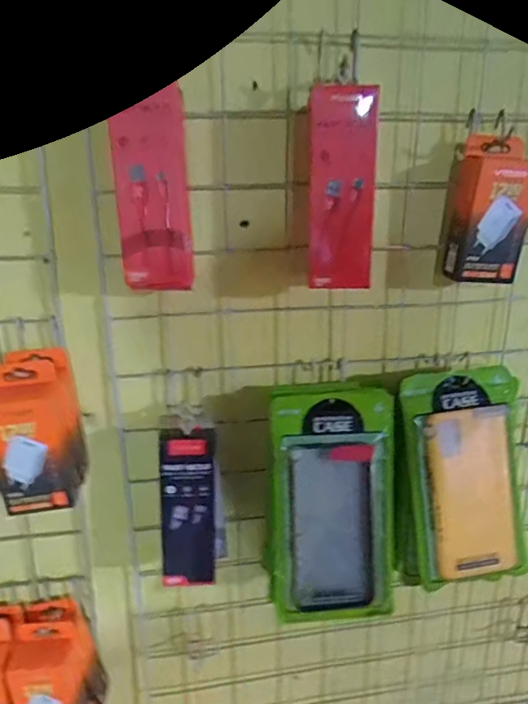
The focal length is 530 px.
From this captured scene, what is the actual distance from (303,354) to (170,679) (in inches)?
16.74

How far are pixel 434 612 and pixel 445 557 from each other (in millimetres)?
207

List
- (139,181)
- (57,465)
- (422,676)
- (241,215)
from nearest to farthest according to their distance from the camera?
(139,181), (57,465), (241,215), (422,676)

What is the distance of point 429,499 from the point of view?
51.3cm

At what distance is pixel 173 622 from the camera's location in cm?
61.1

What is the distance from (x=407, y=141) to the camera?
47.9 cm

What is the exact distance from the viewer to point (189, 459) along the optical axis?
47.6cm

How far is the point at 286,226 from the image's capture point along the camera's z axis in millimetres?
491

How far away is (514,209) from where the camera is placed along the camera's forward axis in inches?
18.04

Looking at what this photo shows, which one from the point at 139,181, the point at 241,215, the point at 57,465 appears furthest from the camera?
the point at 241,215

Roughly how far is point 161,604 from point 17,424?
30.5cm

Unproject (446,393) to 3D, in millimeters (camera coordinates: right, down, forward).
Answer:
(176, 40, 510)

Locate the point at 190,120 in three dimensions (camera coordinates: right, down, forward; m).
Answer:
(-0.062, -0.196, 0.447)

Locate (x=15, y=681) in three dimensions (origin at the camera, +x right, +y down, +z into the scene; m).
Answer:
(-0.235, 0.312, 0.500)

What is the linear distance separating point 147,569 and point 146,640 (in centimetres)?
9.8

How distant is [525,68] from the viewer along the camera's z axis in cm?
48.0

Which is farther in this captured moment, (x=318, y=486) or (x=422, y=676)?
(x=422, y=676)

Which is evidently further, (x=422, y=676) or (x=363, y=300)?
(x=422, y=676)

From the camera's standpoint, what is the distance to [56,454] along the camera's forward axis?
0.442 m

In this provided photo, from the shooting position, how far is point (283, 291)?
0.509 m

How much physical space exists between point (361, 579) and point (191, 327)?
28.7cm

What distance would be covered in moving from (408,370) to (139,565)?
0.361 m

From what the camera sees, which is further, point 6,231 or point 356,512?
point 356,512
